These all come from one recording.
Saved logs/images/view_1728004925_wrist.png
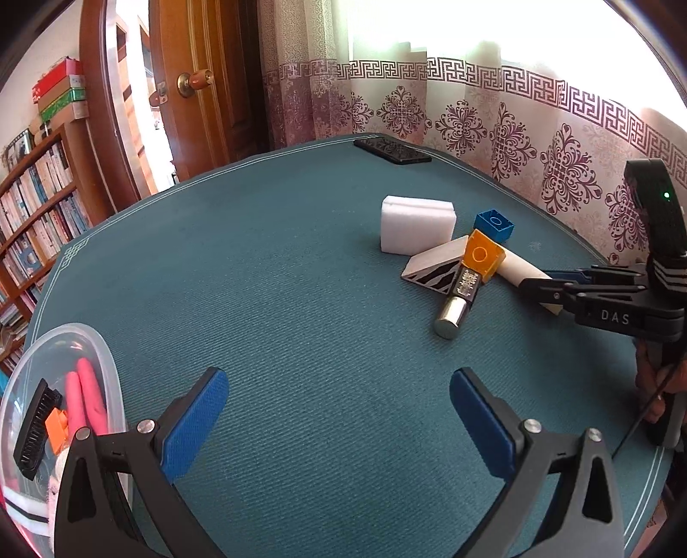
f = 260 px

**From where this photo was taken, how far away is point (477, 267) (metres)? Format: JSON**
{"answer_m": 0.179}

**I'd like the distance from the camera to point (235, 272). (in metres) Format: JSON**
{"answer_m": 0.217}

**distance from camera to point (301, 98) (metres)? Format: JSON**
{"answer_m": 0.563}

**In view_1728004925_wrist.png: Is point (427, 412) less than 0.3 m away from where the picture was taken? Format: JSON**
{"answer": true}

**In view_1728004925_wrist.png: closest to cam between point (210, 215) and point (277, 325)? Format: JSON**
{"answer": "point (277, 325)"}

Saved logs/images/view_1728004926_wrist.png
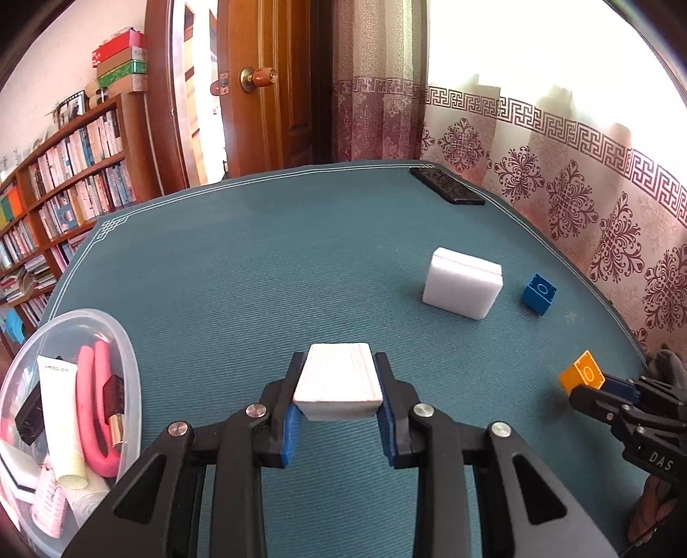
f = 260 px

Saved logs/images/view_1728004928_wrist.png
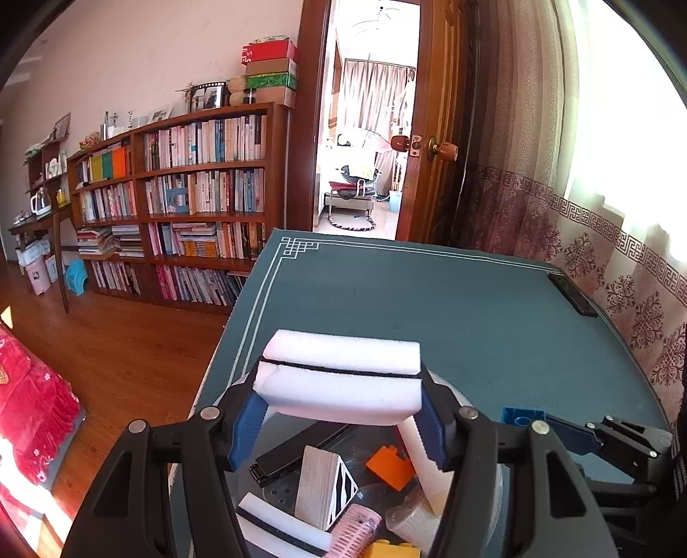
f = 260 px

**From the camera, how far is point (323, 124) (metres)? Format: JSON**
{"answer_m": 1.114}

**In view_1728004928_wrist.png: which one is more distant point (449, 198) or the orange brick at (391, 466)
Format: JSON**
{"answer": "point (449, 198)"}

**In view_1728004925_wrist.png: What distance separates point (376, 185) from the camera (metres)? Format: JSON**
{"answer_m": 0.325}

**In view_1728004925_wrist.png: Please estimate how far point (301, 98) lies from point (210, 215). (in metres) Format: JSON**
{"answer_m": 0.504}

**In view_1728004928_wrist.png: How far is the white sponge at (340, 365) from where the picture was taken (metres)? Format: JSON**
{"answer_m": 0.094}

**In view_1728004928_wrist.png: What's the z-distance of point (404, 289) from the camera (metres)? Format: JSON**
{"answer_m": 0.387}

